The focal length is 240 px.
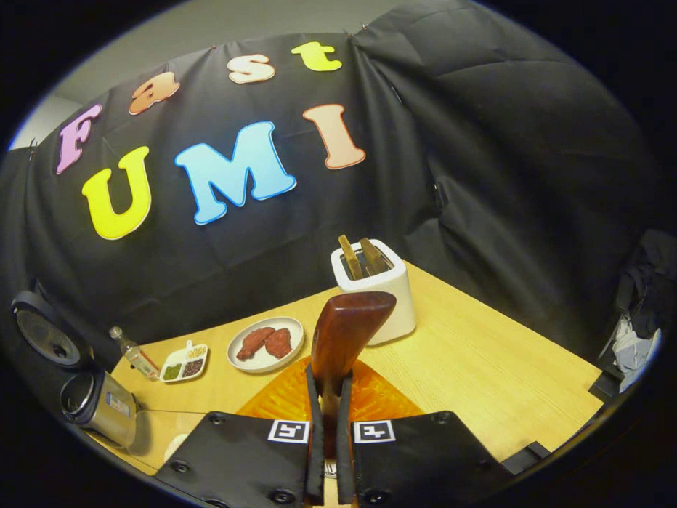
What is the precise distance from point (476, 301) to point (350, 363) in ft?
1.483

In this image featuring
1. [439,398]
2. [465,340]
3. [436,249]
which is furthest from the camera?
[436,249]

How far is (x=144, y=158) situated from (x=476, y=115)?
113.9cm

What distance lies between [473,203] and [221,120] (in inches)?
38.41

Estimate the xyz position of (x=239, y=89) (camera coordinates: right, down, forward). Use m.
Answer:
(-0.374, -0.727, 0.624)

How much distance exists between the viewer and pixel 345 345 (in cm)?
9.8

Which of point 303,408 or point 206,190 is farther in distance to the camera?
point 206,190

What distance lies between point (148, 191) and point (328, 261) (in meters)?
0.735

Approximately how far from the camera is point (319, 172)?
2.609 feet

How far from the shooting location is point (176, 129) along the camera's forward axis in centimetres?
57.7

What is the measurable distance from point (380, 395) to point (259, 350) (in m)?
0.500

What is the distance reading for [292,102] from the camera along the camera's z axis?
70.0 cm

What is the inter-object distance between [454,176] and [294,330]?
2.611 ft

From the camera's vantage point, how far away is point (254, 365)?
44.5 cm

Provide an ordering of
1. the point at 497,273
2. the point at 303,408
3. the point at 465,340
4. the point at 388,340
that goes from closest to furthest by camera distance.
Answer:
the point at 303,408 < the point at 465,340 < the point at 388,340 < the point at 497,273

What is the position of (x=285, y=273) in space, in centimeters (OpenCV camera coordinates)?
(-19.0, 8.0, 82.4)

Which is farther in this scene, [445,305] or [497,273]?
[497,273]

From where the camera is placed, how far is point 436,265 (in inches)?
35.17

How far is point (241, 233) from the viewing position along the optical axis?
29.46 inches

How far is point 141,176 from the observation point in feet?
1.826

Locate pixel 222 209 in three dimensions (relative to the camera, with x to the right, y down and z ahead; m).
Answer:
(-0.387, -0.170, 0.709)

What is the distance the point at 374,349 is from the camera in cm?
42.2
